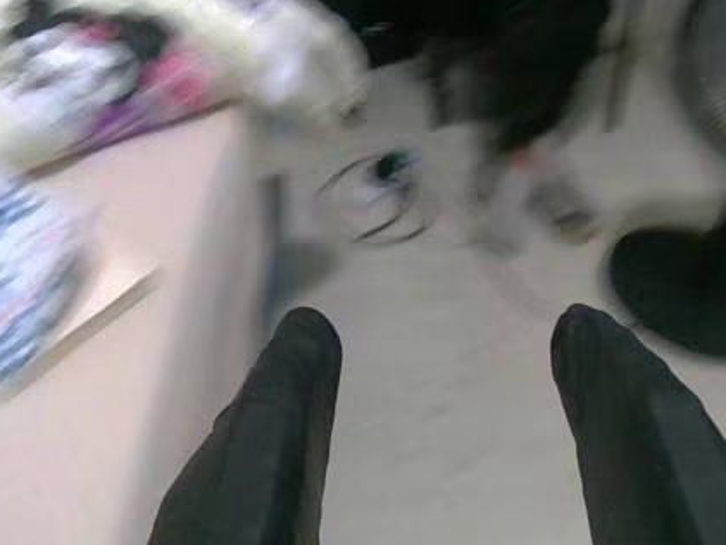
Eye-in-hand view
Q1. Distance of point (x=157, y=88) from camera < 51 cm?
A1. nope

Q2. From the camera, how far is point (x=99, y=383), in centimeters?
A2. 51.5 cm

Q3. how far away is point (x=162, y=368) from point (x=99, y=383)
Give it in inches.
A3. 1.8 in

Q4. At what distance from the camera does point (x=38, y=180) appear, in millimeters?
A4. 675 mm

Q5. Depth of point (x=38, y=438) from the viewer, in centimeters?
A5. 47.9 cm

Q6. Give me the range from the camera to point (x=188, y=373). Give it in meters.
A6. 0.553 m

